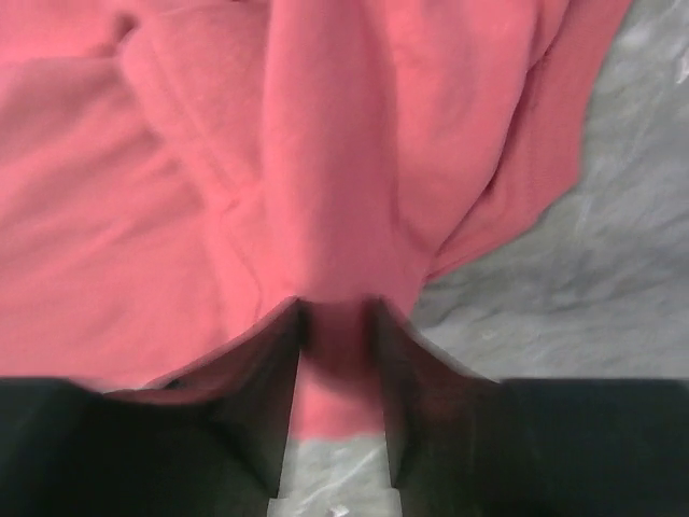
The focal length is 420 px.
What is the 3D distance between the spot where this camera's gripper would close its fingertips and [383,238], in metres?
0.030

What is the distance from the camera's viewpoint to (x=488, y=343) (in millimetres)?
193

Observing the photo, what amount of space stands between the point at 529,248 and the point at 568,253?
16mm

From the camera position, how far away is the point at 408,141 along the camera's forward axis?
0.522ft

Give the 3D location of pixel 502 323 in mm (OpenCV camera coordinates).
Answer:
(67, 30, 189)

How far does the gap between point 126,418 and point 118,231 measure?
0.195m

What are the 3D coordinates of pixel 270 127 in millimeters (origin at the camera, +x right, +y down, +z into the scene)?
(-28, -44, 143)

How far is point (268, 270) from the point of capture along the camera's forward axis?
189 mm

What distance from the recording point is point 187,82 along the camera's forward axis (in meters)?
0.161

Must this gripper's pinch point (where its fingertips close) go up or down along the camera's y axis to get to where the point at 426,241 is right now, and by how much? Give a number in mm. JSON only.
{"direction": "up", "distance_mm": 24}

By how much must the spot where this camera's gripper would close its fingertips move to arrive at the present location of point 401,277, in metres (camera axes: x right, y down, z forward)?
(0.023, -0.011, 0.011)

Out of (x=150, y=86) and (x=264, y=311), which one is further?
(x=264, y=311)

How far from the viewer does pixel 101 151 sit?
0.186 metres

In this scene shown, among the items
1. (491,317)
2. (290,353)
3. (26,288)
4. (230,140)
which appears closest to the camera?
(290,353)

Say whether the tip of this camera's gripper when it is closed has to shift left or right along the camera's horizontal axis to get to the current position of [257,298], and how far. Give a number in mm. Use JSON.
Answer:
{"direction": "left", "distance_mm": 39}

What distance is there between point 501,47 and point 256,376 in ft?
0.443

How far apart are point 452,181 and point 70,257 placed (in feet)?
0.663

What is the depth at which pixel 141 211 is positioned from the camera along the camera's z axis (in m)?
0.196

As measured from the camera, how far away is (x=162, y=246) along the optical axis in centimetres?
21.2

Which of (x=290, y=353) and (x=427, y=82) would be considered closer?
(x=290, y=353)

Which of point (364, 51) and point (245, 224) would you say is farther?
point (245, 224)

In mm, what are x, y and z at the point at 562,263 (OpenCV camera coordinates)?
(88, 3, 177)

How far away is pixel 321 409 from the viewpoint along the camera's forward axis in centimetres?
15.4

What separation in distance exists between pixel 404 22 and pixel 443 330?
12.9 centimetres

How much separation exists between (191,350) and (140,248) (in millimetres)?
60

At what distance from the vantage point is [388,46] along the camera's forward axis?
0.502 feet

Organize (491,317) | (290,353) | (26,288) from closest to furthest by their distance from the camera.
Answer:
1. (290,353)
2. (491,317)
3. (26,288)
